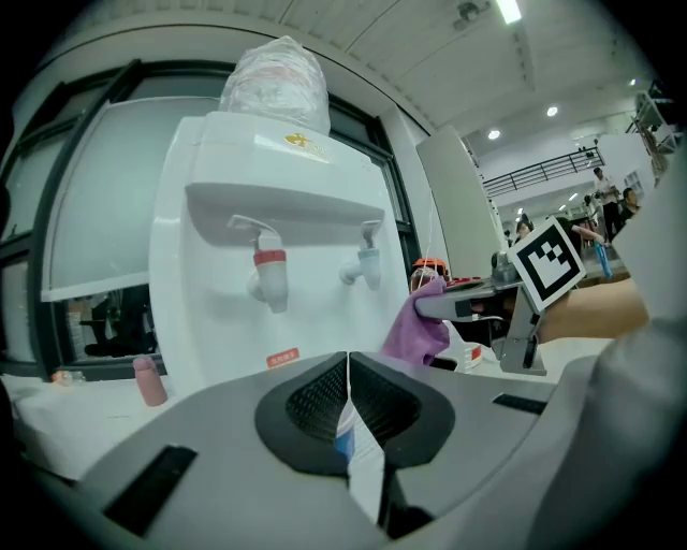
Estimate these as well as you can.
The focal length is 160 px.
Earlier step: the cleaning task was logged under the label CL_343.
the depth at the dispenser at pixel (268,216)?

Maybe 15.9 centimeters.

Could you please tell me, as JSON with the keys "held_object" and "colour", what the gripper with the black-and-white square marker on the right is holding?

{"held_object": "cloth", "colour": "purple"}

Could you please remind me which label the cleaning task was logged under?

CL_343

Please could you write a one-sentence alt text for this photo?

A fisheye view of a white water dispenser with two taps, with a gripper holding a purple cloth beside it.

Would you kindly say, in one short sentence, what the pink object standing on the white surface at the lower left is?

It is a pink bottle.

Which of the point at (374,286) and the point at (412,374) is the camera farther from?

Looks like the point at (374,286).

